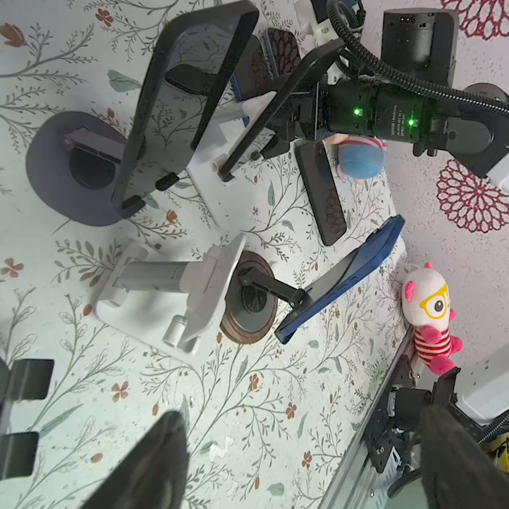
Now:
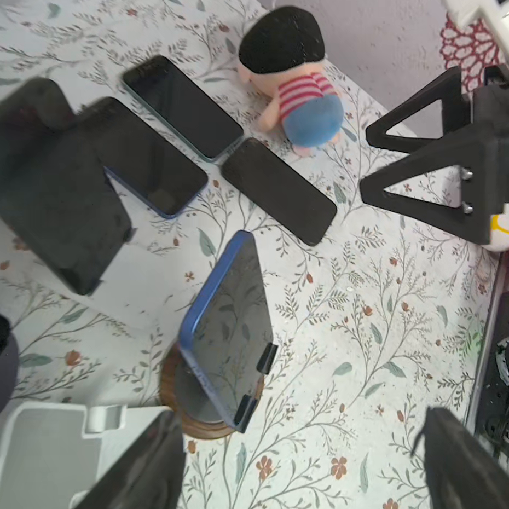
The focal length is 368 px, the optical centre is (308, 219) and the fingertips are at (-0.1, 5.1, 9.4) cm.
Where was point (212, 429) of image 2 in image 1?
[238, 333]
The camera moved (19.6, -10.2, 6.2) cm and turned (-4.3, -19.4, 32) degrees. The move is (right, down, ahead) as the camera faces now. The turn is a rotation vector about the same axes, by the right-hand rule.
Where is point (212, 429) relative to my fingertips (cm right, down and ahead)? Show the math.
In image 1: (238, 333)
Lens distortion: small
Without the rotation = (238, 333) rotated by (4.3, 19.4, -32) degrees = (421, 292)
Parallax in x = 421 − 212 = 209 px
Pixels from centre = 421 − 308 = 113 px
Depth = (focal length × move right − pixels from centre × move ahead) / parallax = (368 × 19.6 − 113 × 6.2) / 209 = (7212.8 − 700.6) / 209 = 6512.2 / 209 = 31.2 cm
Right of the camera ≈ -8.1 cm
Down from the camera ≈ 16.8 cm
From the fingertips = (right, down, depth) − fingertips = (-8.1, 16.8, 31.2) − (-0.1, 5.1, 9.4) = (-8.0, 11.7, 21.8) cm
Is that point where the fingertips would close? no
